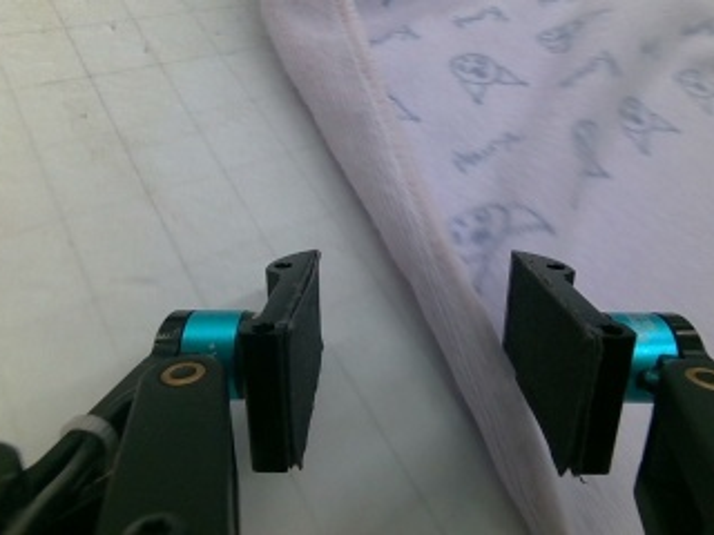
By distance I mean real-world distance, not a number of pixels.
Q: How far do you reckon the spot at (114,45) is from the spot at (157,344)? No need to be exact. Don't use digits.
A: One hundred nineteen millimetres.
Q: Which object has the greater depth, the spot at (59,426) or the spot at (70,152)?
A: The spot at (70,152).
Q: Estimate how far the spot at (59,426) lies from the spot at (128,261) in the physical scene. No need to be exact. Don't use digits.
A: Thirty-eight millimetres.
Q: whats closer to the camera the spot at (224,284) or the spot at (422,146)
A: The spot at (224,284).
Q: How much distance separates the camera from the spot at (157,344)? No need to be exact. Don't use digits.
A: Seventy-five millimetres.
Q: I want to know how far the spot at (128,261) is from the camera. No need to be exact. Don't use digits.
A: One hundred thirteen millimetres.
